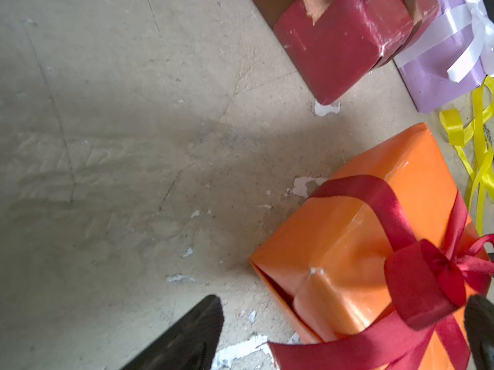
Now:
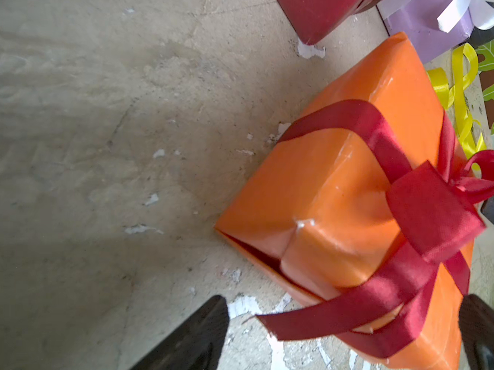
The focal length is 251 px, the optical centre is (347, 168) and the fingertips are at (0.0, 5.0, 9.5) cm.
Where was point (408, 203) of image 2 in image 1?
[401, 275]
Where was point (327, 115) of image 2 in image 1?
[347, 184]
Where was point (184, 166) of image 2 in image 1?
[213, 223]
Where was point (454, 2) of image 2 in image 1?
[464, 55]
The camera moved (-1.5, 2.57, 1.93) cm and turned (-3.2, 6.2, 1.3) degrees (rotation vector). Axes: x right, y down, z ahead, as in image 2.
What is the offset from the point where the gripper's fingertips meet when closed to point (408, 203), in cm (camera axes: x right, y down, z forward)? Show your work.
Match in image 1: (401, 275)
Lens distortion: small, but non-square pixels can throw off triangulation
Depth ~ 10.0 cm
Right of the camera = (x - centre x) * depth / focal length = (408 - 347) * 10.0 / 251 = 2.4 cm
Down from the camera = (y - centre y) * depth / focal length = (203 - 168) * 10.0 / 251 = 1.4 cm
Offset = (right, down, depth) - fingertips = (2.4, 1.4, 10.0) - (0.0, 5.0, 9.5) = (2.4, -3.6, 0.5) cm
Between the fingers? no
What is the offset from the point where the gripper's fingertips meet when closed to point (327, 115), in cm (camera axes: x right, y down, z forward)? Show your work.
Match in image 1: (347, 184)
Lens distortion: small
Without the rotation = (347, 184) rotated by (3.2, -6.2, -1.3) degrees = (320, 170)
Disparity in y = 170 - 115 = 55 px
Pixels from centre = 170 - 168 = 2 px
Depth = (focal length * move down - pixels from centre * move ahead) / disparity = (251 * 2.57 - 2 * 1.93) / 55 = (645.07 - 3.86) / 55 = 641.21 / 55 = 11.7 cm
Right of the camera ~ -1.0 cm
Down from the camera ~ -2.3 cm
Offset = (right, down, depth) - fingertips = (-1.0, -2.3, 11.7) - (0.0, 5.0, 9.5) = (-1.0, -7.3, 2.2) cm
Between the fingers? no
